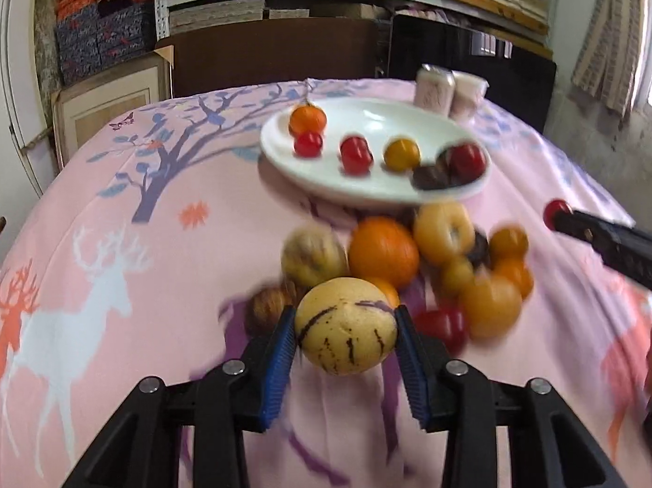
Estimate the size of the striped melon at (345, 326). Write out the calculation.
Physical span ≈ 3.9 cm
Opposite edges: (331, 279), (359, 373)
Span in the image = √((359 − 331)² + (373 − 279)²) = 98 px
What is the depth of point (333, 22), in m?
0.890
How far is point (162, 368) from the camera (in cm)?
13.9
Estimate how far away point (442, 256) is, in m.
0.182
